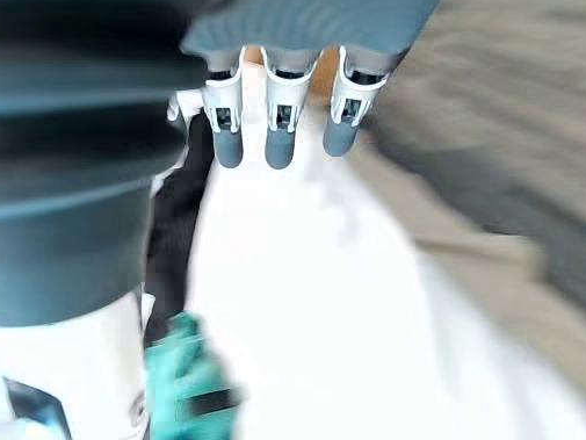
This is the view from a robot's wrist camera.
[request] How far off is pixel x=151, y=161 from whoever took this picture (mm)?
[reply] It's roughly 61 mm from the lens.
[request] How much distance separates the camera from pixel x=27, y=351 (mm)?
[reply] 61 mm from the camera.
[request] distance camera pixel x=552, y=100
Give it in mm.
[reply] Around 635 mm.
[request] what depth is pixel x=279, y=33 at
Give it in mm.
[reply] It's about 75 mm away.
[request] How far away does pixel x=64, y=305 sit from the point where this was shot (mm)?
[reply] Looks like 59 mm.
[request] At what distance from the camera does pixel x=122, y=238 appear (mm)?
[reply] 64 mm, roughly.
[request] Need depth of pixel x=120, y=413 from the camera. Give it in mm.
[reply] Around 75 mm.
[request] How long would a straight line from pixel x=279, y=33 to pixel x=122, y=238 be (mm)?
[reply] My estimate is 52 mm.
